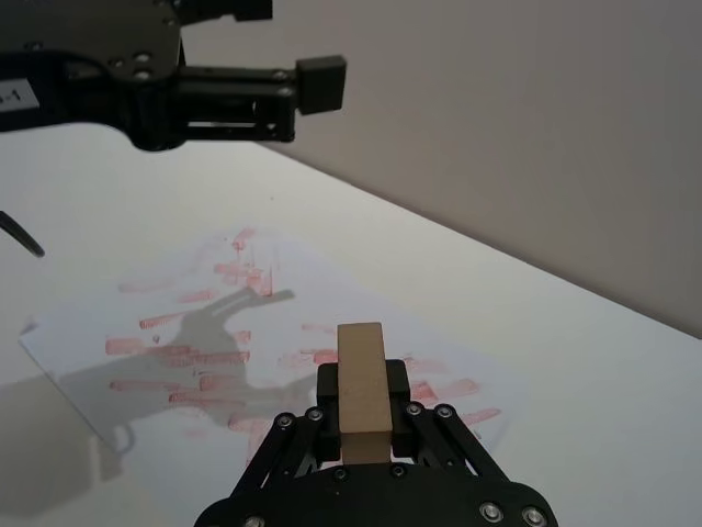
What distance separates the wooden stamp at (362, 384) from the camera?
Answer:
Roughly 15.1cm
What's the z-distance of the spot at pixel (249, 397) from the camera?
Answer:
Roughly 27.4cm
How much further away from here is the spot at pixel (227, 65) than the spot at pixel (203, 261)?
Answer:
Roughly 18.5cm
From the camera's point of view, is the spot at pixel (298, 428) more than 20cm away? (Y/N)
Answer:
N
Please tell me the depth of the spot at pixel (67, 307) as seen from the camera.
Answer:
Roughly 32.2cm
